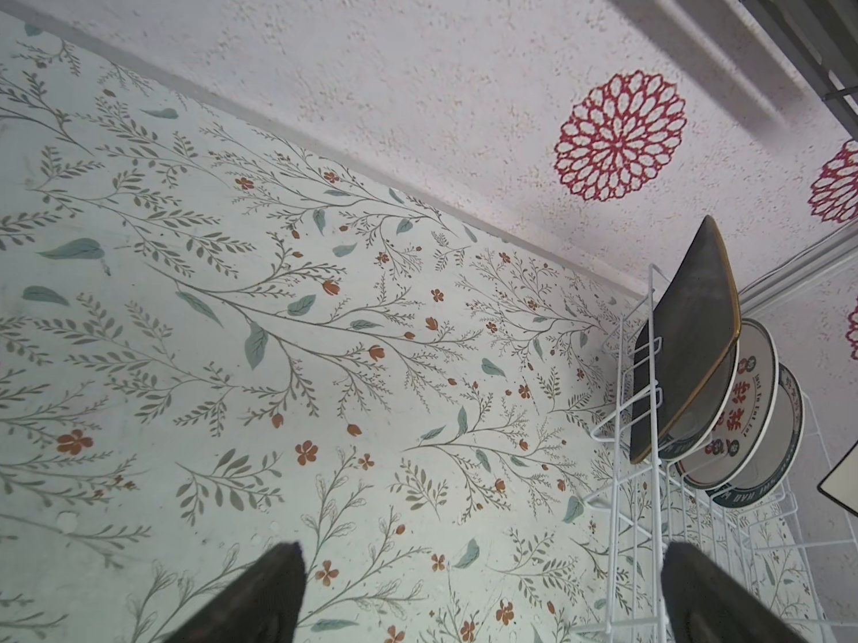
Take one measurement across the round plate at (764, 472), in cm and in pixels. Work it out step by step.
True size ~ 14.2 cm
Opposite edges: (735, 508), (799, 390)
Apparent size = sqrt((799 - 735)**2 + (508 - 390)**2) = 134 px
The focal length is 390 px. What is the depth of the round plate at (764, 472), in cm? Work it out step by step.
Depth = focal length * true size / apparent size = 390 * 14.2 / 134 = 41.3 cm
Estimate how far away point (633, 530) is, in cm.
42.8
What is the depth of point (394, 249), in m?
0.440
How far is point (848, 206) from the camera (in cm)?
62.7
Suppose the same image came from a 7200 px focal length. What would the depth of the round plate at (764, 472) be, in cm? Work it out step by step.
Depth = focal length * true size / apparent size = 7200 * 14.2 / 134 = 763.0 cm
